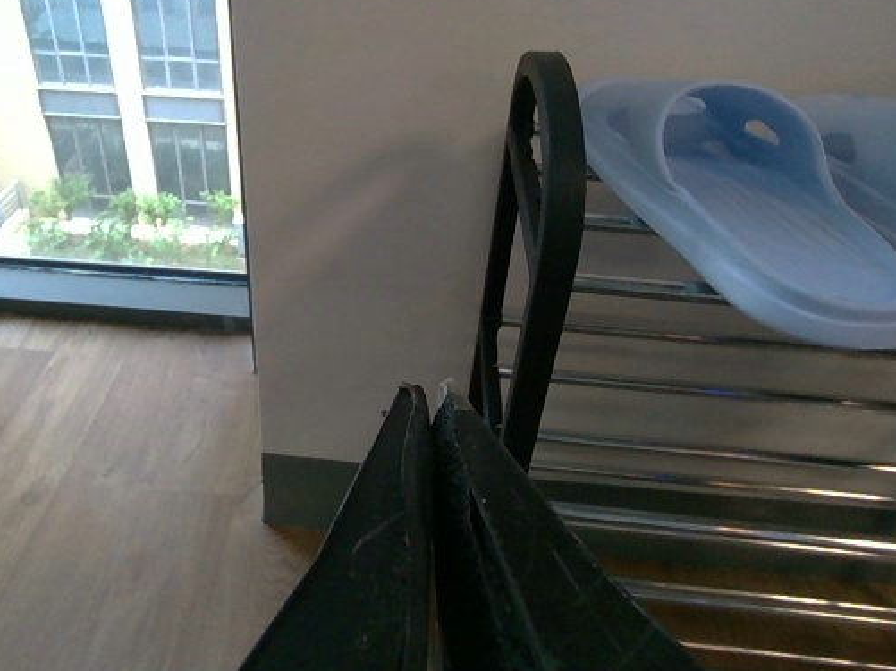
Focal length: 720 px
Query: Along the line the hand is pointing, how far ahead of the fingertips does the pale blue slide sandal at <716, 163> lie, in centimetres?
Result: around 26.9 cm
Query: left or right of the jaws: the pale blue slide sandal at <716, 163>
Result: right
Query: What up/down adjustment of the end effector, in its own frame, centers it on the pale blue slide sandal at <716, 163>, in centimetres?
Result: 7.5 cm down
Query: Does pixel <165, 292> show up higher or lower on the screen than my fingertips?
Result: higher
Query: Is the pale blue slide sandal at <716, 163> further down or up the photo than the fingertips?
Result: up
